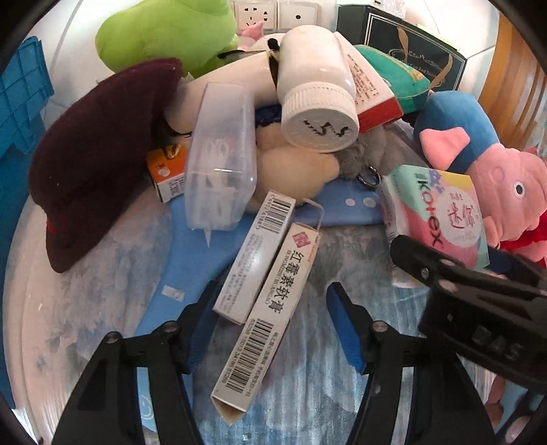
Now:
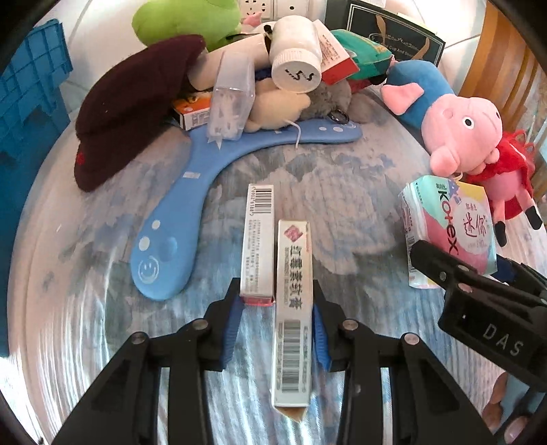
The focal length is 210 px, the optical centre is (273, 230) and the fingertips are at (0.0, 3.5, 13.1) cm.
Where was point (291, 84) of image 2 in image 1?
[312, 141]
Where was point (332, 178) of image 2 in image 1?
[361, 285]
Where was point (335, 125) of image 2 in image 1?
[366, 195]
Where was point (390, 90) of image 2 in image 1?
[432, 138]
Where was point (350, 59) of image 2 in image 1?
[394, 99]
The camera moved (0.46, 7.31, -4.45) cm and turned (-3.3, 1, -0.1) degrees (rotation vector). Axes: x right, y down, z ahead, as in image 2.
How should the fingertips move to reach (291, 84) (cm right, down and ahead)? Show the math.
Same point in image 1: (312, 141)
Lens distortion: too large to triangulate
Depth ~ 15.7 cm
Right of the camera ~ 1.7 cm
Down from the camera ~ -13.3 cm
From the fingertips = (right, down, depth) - fingertips = (1.7, -13.3, 15.7) - (0.0, 3.5, 13.1) = (1.7, -16.8, 2.6) cm
Between the fingers? no
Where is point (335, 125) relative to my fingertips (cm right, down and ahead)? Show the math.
Same point in image 1: (366, 195)
Lens distortion: too large to triangulate
Depth ~ 19.5 cm
Right of the camera ~ 6.6 cm
Down from the camera ~ -11.0 cm
From the fingertips = (right, down, depth) - fingertips = (6.6, -11.0, 19.5) - (0.0, 3.5, 13.1) = (6.6, -14.5, 6.4) cm
Between the fingers? no
